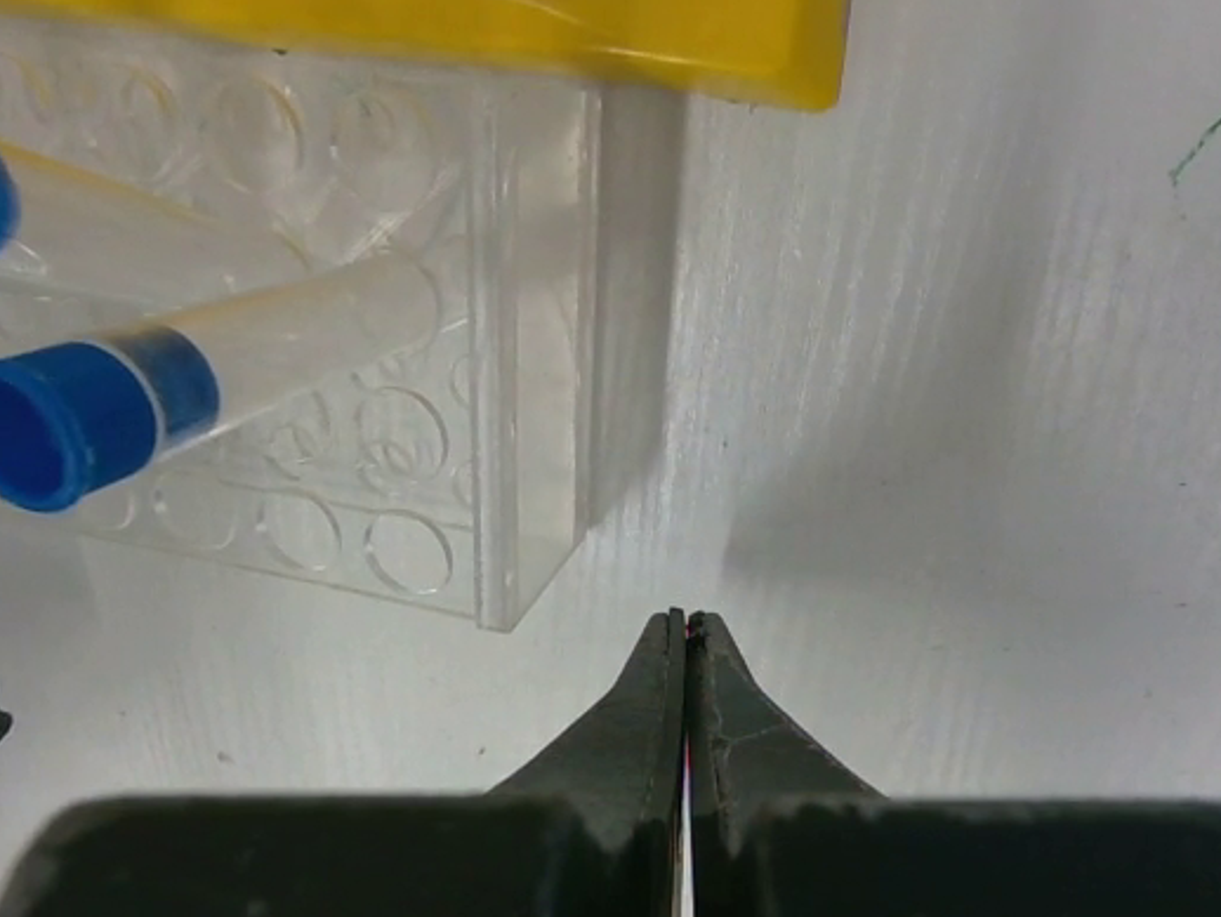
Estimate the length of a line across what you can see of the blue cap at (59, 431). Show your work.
Physical size: about 1.2 cm
Edges: (19, 356), (91, 491)
Apparent size = sqrt((91 - 19)^2 + (491 - 356)^2) = 153 px
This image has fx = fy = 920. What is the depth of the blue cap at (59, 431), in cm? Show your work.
Distance from the camera = focal length * physical size / apparent size = 920 * 1.2 / 153 = 7.2 cm
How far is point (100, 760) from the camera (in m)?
0.226
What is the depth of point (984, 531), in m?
0.150
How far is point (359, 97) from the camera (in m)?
0.143
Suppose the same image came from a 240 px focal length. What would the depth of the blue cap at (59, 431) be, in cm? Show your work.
Distance from the camera = focal length * physical size / apparent size = 240 * 1.2 / 153 = 1.9 cm
